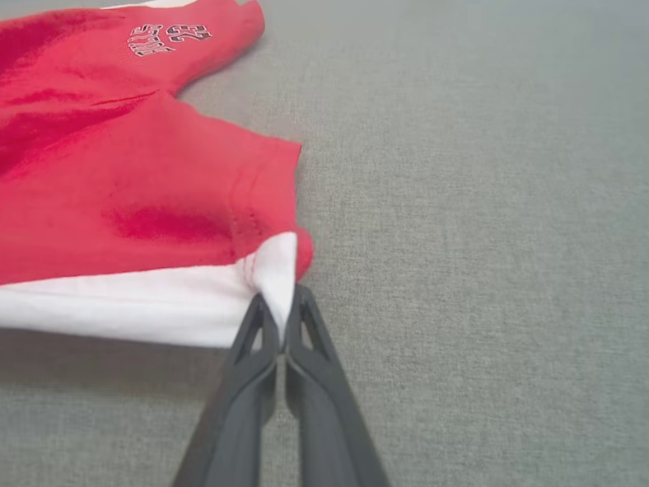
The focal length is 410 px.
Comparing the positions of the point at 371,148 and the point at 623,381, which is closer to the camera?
the point at 623,381

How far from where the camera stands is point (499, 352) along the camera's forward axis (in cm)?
15.6

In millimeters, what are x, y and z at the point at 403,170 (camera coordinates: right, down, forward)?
(40, -37, 216)

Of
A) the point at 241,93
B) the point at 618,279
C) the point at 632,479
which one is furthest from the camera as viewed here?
the point at 241,93

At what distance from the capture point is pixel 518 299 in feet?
0.560

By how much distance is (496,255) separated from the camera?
18.4 cm

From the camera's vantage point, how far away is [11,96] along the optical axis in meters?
0.226

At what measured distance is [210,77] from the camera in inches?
10.65

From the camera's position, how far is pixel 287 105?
251mm

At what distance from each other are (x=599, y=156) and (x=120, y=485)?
10.59 inches

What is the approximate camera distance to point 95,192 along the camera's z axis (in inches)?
7.05

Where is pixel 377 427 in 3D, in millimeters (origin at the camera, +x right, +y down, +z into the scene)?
(18, 62, 138)

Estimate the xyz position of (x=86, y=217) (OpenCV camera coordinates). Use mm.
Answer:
(-106, -11, 170)

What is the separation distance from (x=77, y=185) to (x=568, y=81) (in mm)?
303

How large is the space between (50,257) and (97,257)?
0.018 metres

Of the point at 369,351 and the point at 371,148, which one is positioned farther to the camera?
the point at 371,148

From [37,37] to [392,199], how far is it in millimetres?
267

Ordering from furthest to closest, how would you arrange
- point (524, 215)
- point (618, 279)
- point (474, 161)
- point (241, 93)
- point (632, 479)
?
point (241, 93)
point (474, 161)
point (524, 215)
point (618, 279)
point (632, 479)

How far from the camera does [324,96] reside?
0.258 metres

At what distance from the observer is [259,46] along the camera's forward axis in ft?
0.994

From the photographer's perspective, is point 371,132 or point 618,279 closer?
point 618,279

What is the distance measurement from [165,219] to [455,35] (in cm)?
27.4

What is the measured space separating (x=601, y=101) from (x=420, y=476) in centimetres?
25.6
